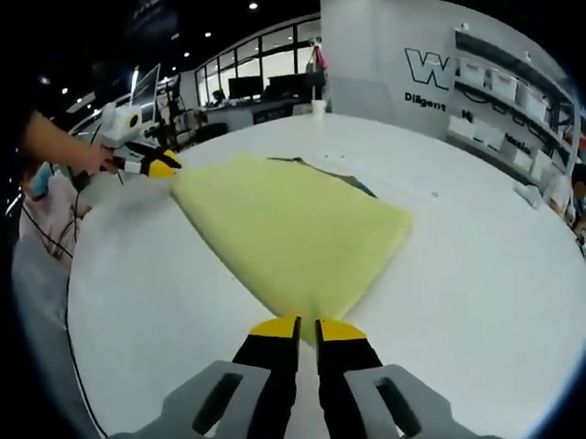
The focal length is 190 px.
[INFO] the dark template at (x=353, y=183) camera distance (mm): 284
[INFO] nearer the camera, point (x=182, y=205) or point (x=284, y=333): point (x=284, y=333)
[INFO] distance from point (x=449, y=300) to the dark template at (x=353, y=183) (mm): 211
[INFO] real distance point (x=284, y=333) to point (x=182, y=205) (mm): 275
